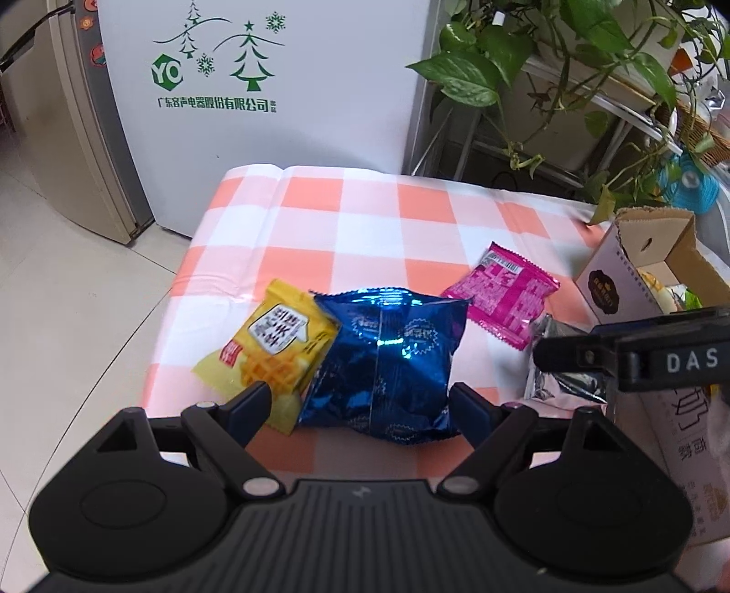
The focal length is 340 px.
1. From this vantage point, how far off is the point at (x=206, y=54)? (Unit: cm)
approximately 29.0 centimetres
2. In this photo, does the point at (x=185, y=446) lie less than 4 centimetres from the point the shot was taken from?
no
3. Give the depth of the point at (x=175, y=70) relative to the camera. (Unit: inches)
approximately 12.5 inches
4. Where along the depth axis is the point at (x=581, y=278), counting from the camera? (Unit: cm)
approximately 25.9 centimetres
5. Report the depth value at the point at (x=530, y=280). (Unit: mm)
approximately 240 millimetres
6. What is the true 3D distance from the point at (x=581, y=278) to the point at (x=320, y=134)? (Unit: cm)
approximately 30.7 centimetres
